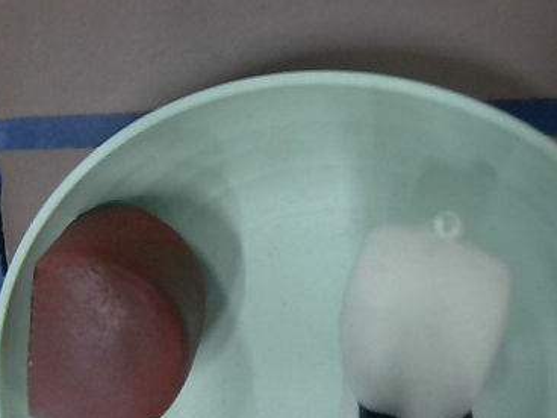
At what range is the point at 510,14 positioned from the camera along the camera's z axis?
0.18 metres

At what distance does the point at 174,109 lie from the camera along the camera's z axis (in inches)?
6.98

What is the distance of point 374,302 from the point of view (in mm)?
163

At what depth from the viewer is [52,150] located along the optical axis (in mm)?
220

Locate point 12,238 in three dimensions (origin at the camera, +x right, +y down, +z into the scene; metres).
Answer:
(-0.083, 0.009, 0.233)

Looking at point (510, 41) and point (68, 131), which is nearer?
point (510, 41)

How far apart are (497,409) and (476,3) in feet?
0.38

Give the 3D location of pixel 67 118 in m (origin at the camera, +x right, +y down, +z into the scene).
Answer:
(-0.062, -0.027, 0.216)

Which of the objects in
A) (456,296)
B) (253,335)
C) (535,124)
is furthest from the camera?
(253,335)

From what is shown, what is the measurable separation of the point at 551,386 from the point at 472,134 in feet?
0.26

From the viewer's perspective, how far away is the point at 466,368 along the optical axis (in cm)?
15.4

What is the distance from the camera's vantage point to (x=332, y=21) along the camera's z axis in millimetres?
188

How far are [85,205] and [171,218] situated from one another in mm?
24

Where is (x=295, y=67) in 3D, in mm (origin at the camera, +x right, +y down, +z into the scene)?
(5, -39, 194)

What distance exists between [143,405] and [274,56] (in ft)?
0.33

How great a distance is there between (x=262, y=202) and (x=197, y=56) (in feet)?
0.15

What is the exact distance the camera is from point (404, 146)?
0.597 ft

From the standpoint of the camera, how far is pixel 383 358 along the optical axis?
156 millimetres

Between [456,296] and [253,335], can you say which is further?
[253,335]

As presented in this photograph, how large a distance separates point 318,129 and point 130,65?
0.06m

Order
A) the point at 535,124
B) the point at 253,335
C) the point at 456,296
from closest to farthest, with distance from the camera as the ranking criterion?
the point at 456,296 → the point at 535,124 → the point at 253,335

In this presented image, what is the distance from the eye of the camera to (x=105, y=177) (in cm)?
19.3

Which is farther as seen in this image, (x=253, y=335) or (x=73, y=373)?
(x=253, y=335)
